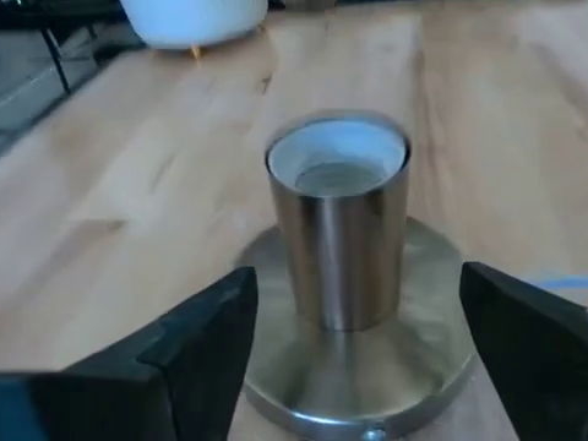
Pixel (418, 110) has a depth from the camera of 28 cm.
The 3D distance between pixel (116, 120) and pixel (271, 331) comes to 26 cm.
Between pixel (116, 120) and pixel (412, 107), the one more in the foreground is pixel (412, 107).
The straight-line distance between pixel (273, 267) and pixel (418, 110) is 17 cm.
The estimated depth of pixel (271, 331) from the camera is 16 cm.
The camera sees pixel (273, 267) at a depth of 18 cm.
